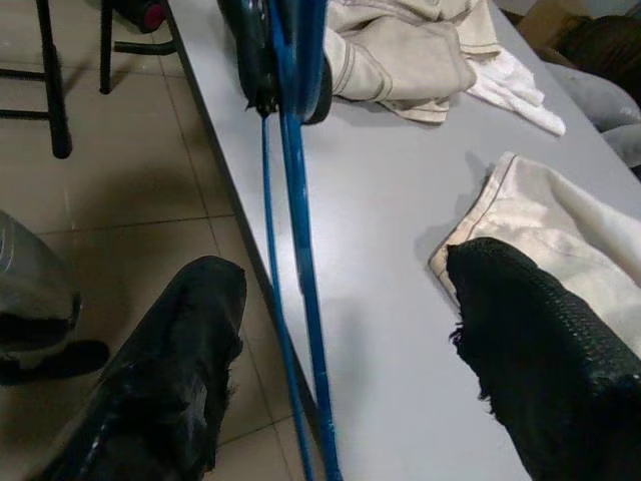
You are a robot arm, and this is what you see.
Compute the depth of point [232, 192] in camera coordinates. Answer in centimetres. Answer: Close to 26.6 cm.
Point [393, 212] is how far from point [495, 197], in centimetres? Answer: They're about 13.8 cm apart.
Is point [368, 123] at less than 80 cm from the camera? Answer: yes
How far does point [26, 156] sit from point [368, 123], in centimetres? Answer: About 92.7 cm.
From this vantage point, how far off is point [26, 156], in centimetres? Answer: 94.0 cm.
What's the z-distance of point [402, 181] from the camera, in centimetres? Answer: I'd say 35.4 cm.
